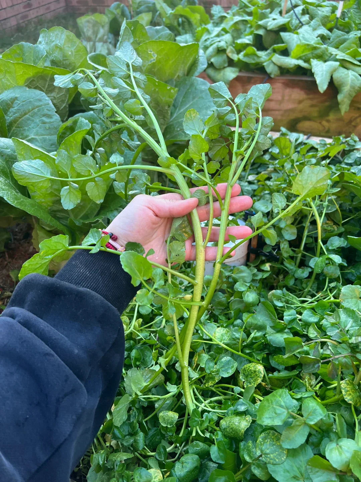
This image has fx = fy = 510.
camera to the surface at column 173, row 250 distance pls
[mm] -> 524 millimetres
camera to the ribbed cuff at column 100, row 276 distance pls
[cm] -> 56.4 centimetres
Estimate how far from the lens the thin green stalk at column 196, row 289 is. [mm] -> 538 millimetres
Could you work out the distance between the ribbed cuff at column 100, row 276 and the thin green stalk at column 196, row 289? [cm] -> 11.0 centimetres
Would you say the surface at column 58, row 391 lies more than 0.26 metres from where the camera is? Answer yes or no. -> yes
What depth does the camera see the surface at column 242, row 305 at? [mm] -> 642 millimetres
